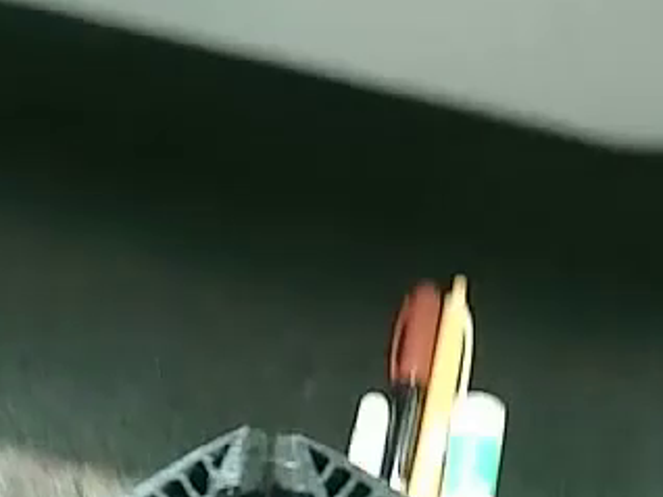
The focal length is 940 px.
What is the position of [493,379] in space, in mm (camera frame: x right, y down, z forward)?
(62, 50, 361)

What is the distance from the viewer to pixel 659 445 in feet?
1.144

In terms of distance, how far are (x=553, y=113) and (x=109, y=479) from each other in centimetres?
24.9

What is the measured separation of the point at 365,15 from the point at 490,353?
155 millimetres

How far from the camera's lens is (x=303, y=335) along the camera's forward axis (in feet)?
1.204

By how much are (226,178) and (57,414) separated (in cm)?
12.8

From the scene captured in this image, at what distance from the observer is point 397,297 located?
0.380 metres

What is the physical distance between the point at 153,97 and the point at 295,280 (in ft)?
0.393

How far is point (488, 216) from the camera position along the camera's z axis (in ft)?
1.335

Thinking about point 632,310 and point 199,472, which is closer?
point 199,472

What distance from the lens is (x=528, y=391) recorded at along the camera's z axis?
1.176 feet

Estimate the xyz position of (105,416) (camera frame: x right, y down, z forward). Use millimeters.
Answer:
(-83, 61, 341)

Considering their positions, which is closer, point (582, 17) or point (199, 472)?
point (199, 472)

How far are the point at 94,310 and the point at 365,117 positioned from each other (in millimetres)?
152

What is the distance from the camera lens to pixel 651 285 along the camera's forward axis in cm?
39.0

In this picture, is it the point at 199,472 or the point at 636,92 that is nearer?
the point at 199,472

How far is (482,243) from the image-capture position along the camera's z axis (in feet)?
1.308

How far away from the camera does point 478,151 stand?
1.400 feet

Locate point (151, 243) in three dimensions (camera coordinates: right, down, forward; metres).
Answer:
(-0.075, -0.002, 0.390)

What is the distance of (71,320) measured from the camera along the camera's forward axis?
0.365 metres

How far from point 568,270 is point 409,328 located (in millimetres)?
74
